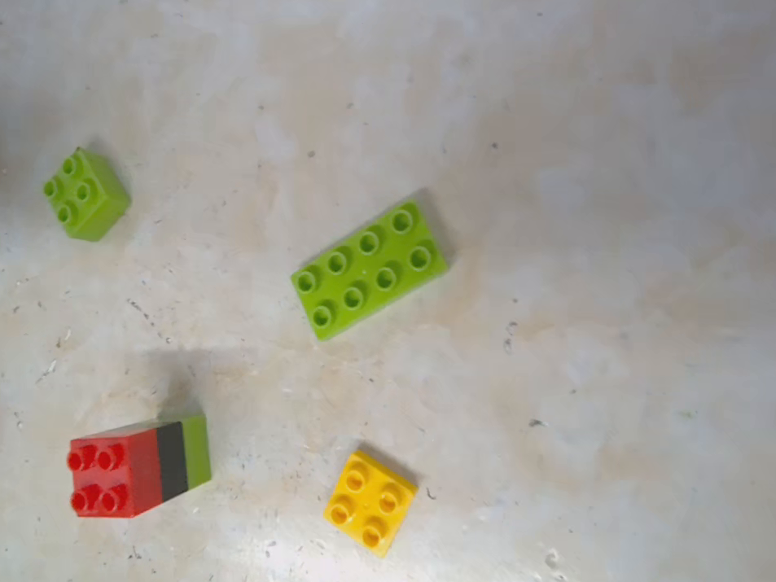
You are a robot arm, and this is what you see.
- the long studded lime brick at pixel column 384, row 259 width (real): 3 cm
- est. length of the long studded lime brick at pixel column 384, row 259: 6 cm
- the long studded lime brick at pixel column 384, row 259 camera range: 23 cm
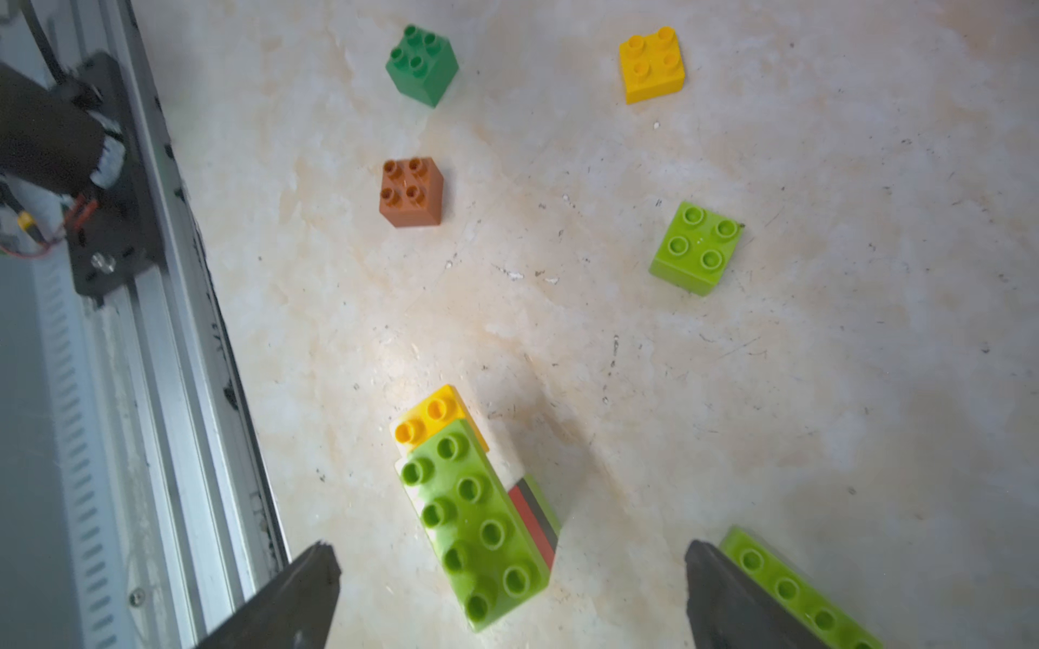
- the orange brick at pixel column 413, row 181 width (real): 4 cm
- the orange brick at pixel column 413, row 181 camera range: 22 cm
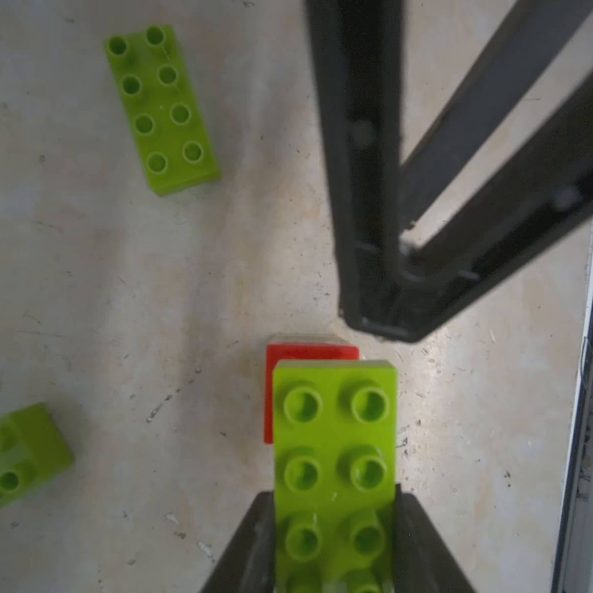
- the small lime green lego brick at pixel column 144, row 56 width (real): 3 cm
- the long lime green brick at pixel column 335, row 398 camera range: 8 cm
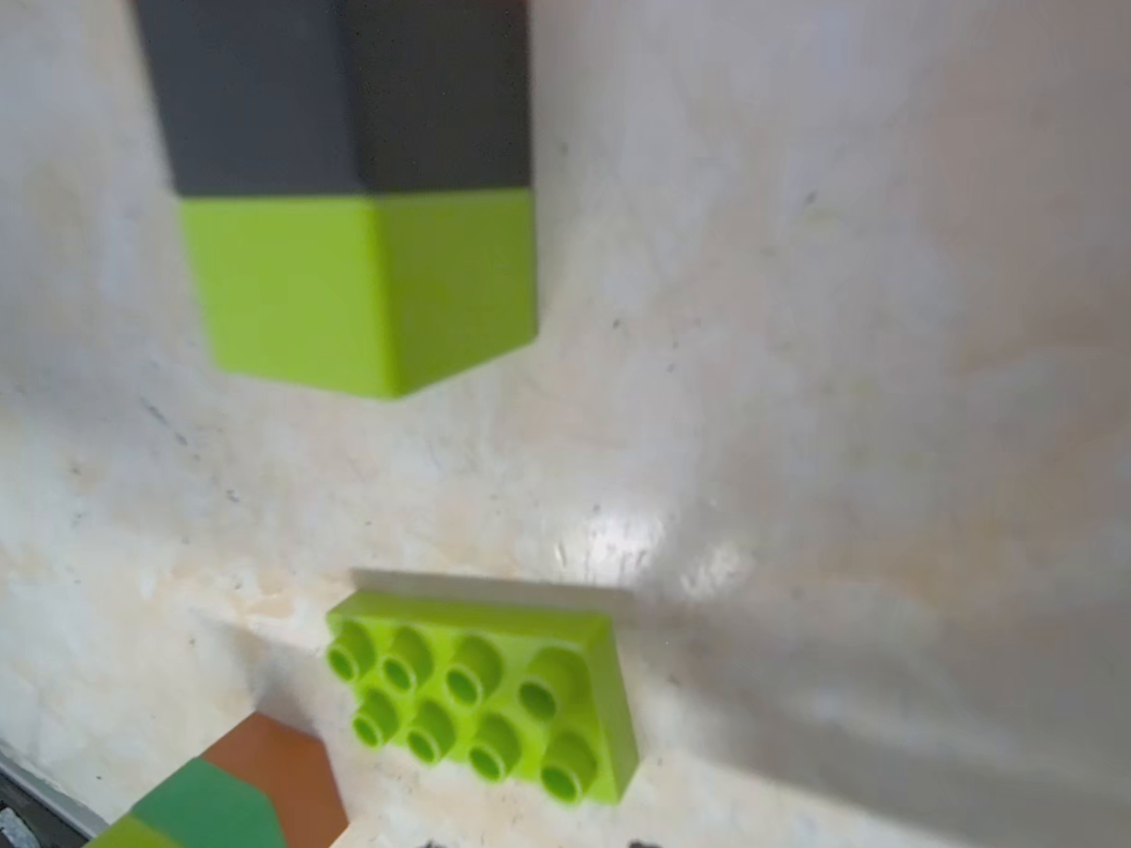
- the green brick at pixel column 489, row 687 width (real): 3 cm
- the long lime brick at pixel column 353, row 292 camera range: 7 cm
